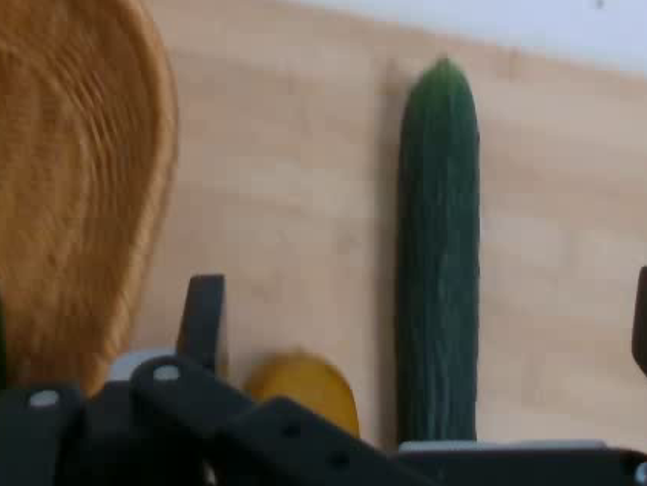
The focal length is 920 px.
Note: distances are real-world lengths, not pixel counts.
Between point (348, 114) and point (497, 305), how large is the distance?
123mm

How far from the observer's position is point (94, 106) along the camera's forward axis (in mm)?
438

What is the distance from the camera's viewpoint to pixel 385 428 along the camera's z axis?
431 mm

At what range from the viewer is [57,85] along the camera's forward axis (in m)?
0.45

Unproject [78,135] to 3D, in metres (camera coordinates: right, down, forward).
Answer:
(-0.119, -0.052, 0.444)

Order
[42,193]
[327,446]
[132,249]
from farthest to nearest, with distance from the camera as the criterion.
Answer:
[42,193], [132,249], [327,446]

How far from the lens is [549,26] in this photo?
0.51 metres

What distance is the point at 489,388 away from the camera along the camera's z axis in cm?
44.3

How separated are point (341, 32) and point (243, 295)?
0.16 meters

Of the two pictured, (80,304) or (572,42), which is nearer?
(80,304)

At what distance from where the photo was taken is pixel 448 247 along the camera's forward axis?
430 millimetres

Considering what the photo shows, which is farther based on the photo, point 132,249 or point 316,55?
point 316,55

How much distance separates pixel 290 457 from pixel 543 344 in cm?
35.9

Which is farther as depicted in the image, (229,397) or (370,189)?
(370,189)

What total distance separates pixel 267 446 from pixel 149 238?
0.867 feet

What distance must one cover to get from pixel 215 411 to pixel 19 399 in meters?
0.03

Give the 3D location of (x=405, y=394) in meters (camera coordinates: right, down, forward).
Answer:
(0.037, 0.068, 0.425)

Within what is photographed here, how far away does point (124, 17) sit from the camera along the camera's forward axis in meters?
0.40

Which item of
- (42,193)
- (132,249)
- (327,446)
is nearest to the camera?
(327,446)

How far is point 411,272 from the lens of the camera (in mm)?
433

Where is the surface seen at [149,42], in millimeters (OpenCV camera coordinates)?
(-75, -87, 394)

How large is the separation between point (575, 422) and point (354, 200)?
5.74 inches

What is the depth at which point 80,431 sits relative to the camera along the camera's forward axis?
131 mm
